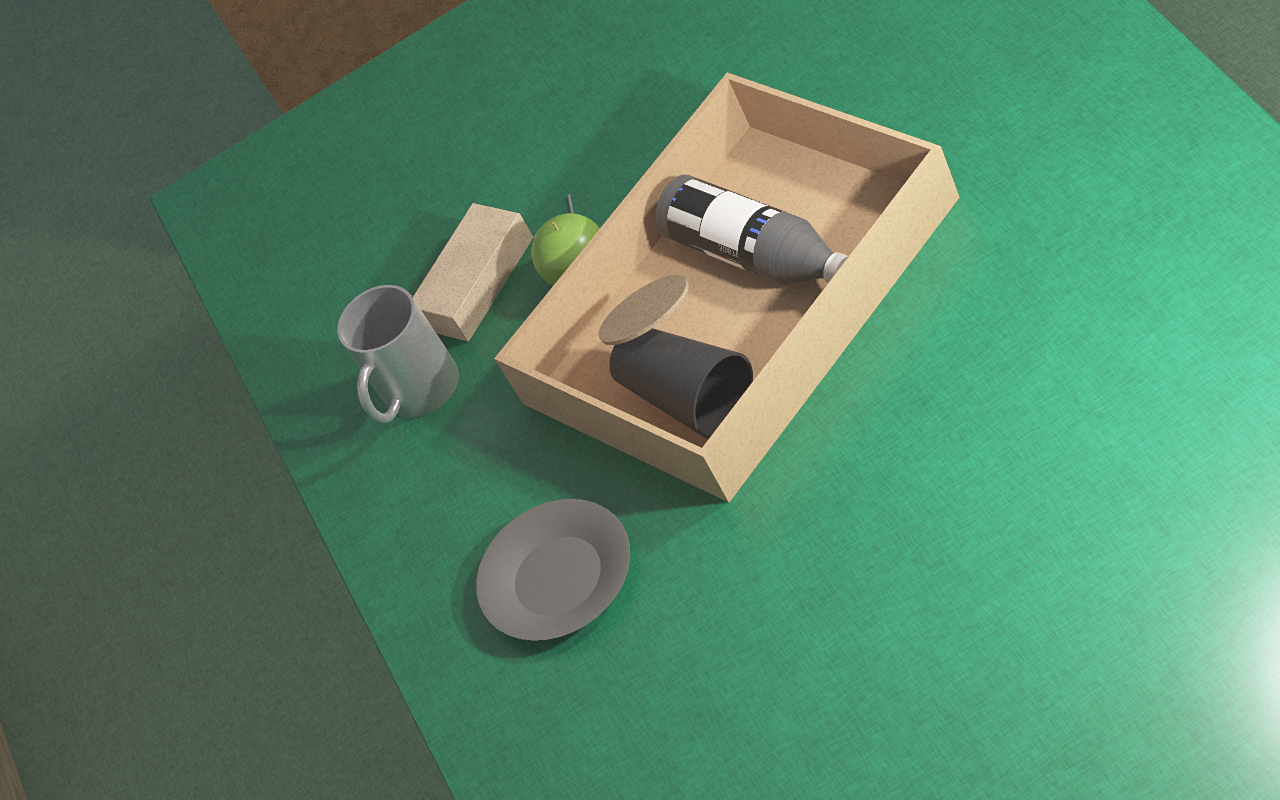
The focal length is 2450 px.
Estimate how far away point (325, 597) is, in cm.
348.4
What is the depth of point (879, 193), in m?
2.359
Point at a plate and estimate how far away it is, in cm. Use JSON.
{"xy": [553, 569], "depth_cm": 222.6}
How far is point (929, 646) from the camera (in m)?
2.052
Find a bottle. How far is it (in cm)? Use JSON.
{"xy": [744, 232], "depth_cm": 230.4}
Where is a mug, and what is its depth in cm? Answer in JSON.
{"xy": [396, 354], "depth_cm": 232.2}
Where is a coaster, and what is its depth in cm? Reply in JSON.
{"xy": [643, 309], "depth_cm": 227.5}
